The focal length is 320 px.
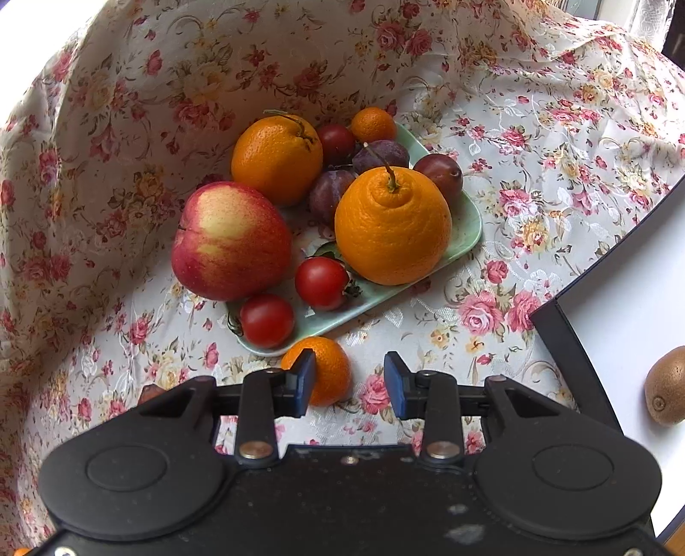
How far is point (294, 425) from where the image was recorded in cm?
18.4

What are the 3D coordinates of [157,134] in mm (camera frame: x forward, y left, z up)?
(181, 140, 105)

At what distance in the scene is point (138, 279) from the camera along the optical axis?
246mm

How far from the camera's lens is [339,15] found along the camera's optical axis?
179 mm

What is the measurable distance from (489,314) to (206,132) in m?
0.237

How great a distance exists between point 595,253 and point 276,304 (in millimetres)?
233

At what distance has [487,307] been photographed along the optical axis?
7.61 inches

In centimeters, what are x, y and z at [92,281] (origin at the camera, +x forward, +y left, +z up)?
(23.1, 24.8, -0.1)

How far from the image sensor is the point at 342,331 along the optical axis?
20.4cm

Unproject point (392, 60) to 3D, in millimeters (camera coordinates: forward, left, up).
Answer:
(225, -35, 188)

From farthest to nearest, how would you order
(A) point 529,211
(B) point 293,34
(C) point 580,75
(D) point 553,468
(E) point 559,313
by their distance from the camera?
(C) point 580,75
(A) point 529,211
(B) point 293,34
(E) point 559,313
(D) point 553,468

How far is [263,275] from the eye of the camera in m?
0.180

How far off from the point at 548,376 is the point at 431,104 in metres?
0.239

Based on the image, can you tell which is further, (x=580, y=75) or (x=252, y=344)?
(x=580, y=75)

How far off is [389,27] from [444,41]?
5.5 centimetres

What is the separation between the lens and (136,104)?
0.157 metres

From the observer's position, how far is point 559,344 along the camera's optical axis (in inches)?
6.13

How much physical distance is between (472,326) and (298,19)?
0.246 m

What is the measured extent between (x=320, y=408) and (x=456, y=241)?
143mm

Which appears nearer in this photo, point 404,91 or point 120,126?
point 120,126

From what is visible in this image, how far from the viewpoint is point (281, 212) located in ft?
0.794

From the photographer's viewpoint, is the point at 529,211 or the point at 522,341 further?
the point at 529,211

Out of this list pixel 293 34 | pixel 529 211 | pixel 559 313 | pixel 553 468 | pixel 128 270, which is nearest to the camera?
pixel 553 468
